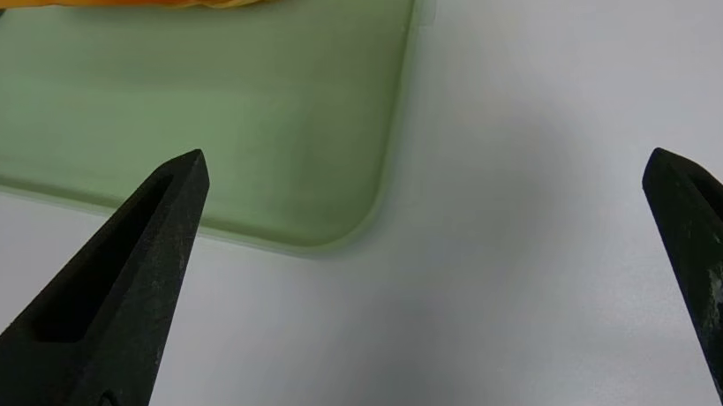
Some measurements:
[request] I'd like the distance from the camera to pixel (216, 99). No need to be exact.
[reply] ~11 inches
[request] Between pixel (241, 87) and pixel (576, 9), what's the distance? No need to be exact.
[reply] ~6 inches
[request] In this picture, how far from the camera is pixel (379, 334)? No need to be exact.
[reply] ~10 inches
[request] Do you think pixel (702, 400) or pixel (241, 87) is closer to the camera?
[reply] pixel (702, 400)
[request] How far away from the viewer does pixel (576, 9) sit? No need to be exact.
[reply] ~9 inches
[request] Find the distance between pixel (179, 199) and the camera. No need to be exact.
[reply] ~4 inches
[request] Determine whether pixel (633, 310) is located at a distance greater than 20 inches from the camera.
[reply] nope
[request] Tell me how far it is between pixel (216, 99) and pixel (633, 310). No need to be exact.
[reply] ~8 inches
